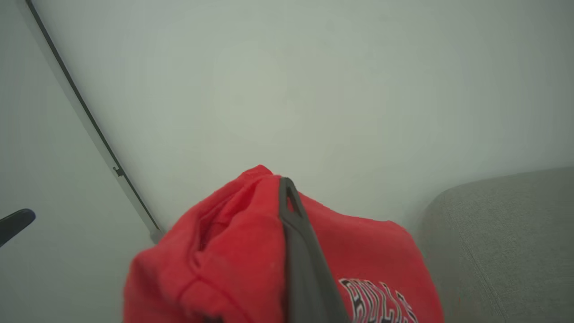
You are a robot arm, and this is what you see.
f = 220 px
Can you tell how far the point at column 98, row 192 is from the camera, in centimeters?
69.2

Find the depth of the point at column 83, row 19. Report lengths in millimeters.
525

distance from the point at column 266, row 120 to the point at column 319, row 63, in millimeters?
173

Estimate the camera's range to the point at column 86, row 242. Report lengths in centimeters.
64.7

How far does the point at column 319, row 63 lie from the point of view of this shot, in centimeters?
43.8

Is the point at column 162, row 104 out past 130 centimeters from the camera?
No.

